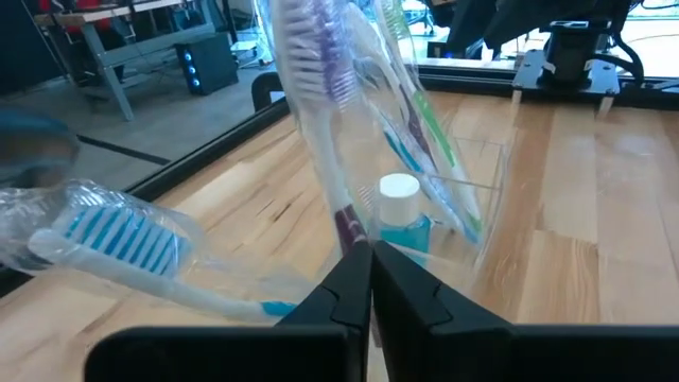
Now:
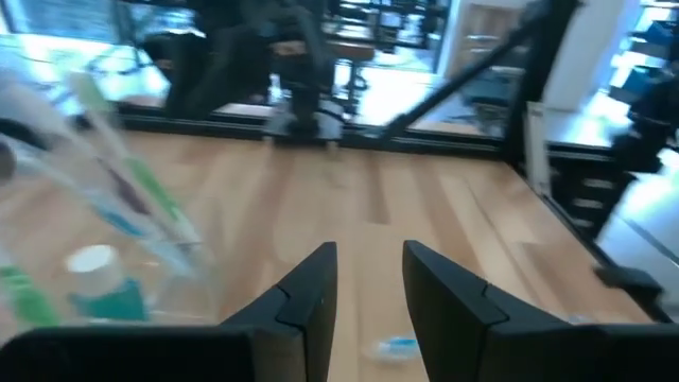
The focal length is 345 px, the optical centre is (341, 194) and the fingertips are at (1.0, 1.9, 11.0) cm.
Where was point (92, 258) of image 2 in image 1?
[399, 185]
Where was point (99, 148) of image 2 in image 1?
[400, 78]
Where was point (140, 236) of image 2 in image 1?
[421, 172]
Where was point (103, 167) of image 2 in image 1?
[403, 97]
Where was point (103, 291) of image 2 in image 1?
[404, 222]
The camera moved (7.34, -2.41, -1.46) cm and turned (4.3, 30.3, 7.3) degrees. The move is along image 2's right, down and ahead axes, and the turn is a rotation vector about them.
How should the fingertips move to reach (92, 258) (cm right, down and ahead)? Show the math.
Same point in image 1: (399, 185)
Lens distortion: small
Without the rotation = (399, 185) rotated by (-4.3, -30.3, -7.3) degrees = (211, 216)
Shift in x = 211 - 92 = 119 px
Pixels from centre = 211 - 341 = -130 px
Depth = (focal length · move right - pixels from centre · move ahead) / shift = (345 · 7.34 - (-130) · (-1.46)) / 119 = (2532.3 - 189.8) / 119 = 2342.5 / 119 = 19.7 cm
Right of the camera ≈ -14.4 cm
Down from the camera ≈ 3.7 cm
Offset = (right, down, depth) - fingertips = (-14.4, 3.7, 19.7) - (1.0, 1.9, 11.0) = (-15.4, 1.8, 8.7) cm
Between the fingers? no
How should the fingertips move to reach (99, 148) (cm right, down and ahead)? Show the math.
Same point in image 1: (400, 78)
Lens distortion: small
Without the rotation = (400, 78) rotated by (-4.3, -30.3, -7.3) degrees = (198, 106)
Shift in x = 198 - 99 = 99 px
Pixels from centre = 198 - 341 = -143 px
Depth = (focal length · move right - pixels from centre · move ahead) / shift = (345 · 7.34 - (-143) · (-1.46)) / 99 = (2532.3 - 208.78) / 99 = 2323.52 / 99 = 23.5 cm
Right of the camera ≈ -16.8 cm
Down from the camera ≈ -3.2 cm
Offset = (right, down, depth) - fingertips = (-16.8, -3.2, 23.5) - (1.0, 1.9, 11.0) = (-17.8, -5.1, 12.5) cm
Between the fingers? no
